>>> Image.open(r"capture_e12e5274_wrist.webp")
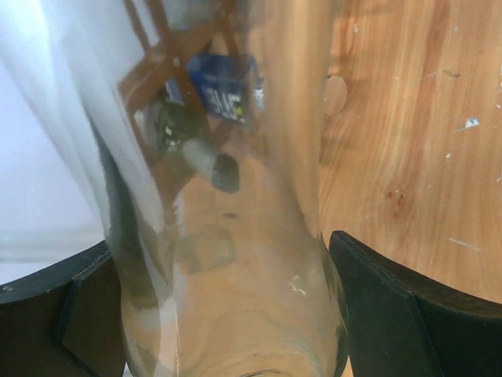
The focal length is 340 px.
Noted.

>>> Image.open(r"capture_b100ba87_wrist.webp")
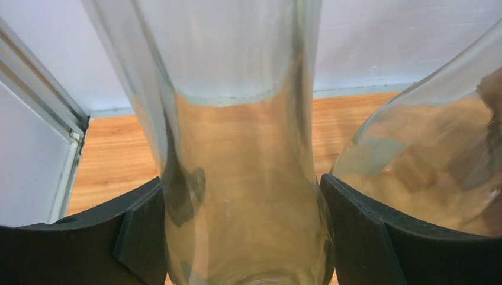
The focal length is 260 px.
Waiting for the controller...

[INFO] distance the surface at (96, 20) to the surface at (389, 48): 35.4 cm
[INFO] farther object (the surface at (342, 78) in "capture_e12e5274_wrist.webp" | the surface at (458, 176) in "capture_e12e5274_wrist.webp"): The surface at (342, 78) in "capture_e12e5274_wrist.webp"
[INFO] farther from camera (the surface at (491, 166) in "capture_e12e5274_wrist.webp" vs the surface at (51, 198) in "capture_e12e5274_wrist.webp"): The surface at (51, 198) in "capture_e12e5274_wrist.webp"
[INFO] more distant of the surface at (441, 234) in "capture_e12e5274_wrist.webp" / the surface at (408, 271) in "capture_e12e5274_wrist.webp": The surface at (441, 234) in "capture_e12e5274_wrist.webp"
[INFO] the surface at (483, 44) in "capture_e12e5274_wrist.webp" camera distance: 26.4 cm
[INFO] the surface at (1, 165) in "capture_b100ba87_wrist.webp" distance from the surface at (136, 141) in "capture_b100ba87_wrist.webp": 12.9 cm
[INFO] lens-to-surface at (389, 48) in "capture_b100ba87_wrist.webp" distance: 34.5 cm
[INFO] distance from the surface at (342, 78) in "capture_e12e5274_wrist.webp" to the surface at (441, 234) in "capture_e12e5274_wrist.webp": 18.7 cm
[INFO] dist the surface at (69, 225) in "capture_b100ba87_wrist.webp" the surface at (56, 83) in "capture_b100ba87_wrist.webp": 33.6 cm
